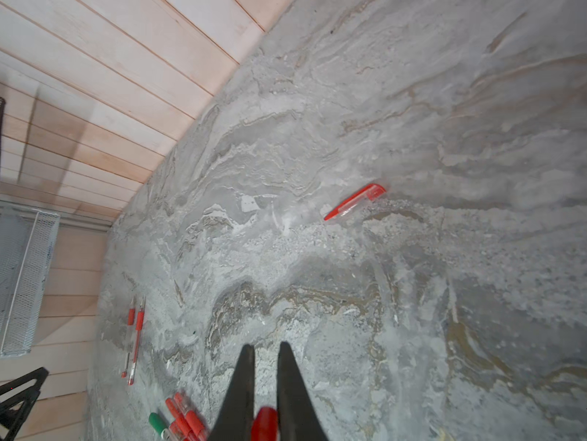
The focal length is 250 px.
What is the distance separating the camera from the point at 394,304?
0.17 meters

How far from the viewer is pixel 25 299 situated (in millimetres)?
550

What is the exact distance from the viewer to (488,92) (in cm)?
16.2

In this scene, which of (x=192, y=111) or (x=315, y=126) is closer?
(x=315, y=126)

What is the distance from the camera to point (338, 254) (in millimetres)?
208

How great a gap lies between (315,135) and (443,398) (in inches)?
8.21

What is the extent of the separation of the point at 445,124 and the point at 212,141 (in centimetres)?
33.1

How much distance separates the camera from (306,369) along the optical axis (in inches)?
8.14

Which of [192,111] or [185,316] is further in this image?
[192,111]

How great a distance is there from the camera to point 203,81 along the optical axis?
42.8cm

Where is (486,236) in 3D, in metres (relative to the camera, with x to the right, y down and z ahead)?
(0.107, 0.008, 0.150)

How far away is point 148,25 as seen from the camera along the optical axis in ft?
1.11

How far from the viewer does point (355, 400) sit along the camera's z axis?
0.584 feet

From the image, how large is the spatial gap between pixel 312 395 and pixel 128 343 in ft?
1.56

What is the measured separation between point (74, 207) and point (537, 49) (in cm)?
102.7

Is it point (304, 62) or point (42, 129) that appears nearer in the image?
point (304, 62)

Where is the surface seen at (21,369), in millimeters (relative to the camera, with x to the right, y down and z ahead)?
(-685, 351, 547)

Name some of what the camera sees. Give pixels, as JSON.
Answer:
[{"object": "red pen cap", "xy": [264, 423]}]
